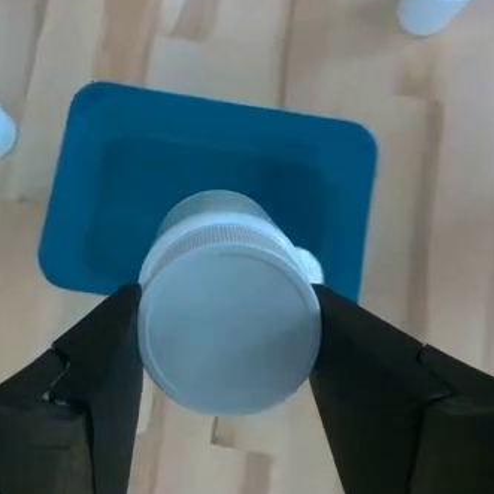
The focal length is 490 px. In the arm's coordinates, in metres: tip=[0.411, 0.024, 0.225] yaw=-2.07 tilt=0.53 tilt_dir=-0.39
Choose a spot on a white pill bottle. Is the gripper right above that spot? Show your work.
White pill bottle: at (230, 321)
Where the gripper would land: (233, 312)
Error right in the image ≈ -0.001 m
Error up in the image ≈ -0.002 m
Image right, in the arm's axes = (cos(yaw), sin(yaw)) = (cos(-2.07), sin(-2.07)) = (-0.479, -0.878)
Image up, in the arm's axes = (-sin(yaw), cos(yaw)) = (0.878, -0.479)
Move = error right × image right + error up × image up = -0.001 × (-0.479, -0.878) + (-0.002) × (0.878, -0.479) = (-0.001, 0.002) m
New position = tip + move = (0.411, 0.024) + (-0.001, 0.002) = (0.410, 0.026) m
Length of the move = √((-0.001)² + 0.002²) = 0.002 m
Lined up (within 0.02 m)? 0.002 < 0.02, so yes
